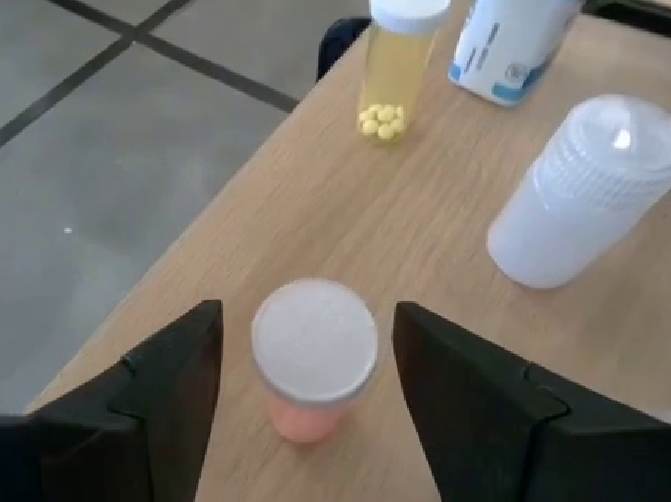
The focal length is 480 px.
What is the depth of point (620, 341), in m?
0.16
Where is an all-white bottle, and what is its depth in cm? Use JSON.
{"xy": [586, 193], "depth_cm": 12.9}
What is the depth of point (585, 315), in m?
0.16
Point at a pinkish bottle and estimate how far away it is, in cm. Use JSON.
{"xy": [314, 359], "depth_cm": 9.0}
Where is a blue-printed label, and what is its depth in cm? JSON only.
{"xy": [513, 35], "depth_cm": 19.0}
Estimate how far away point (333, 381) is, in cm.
8.9
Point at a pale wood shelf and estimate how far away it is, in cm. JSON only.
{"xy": [418, 253], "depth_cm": 17.6}
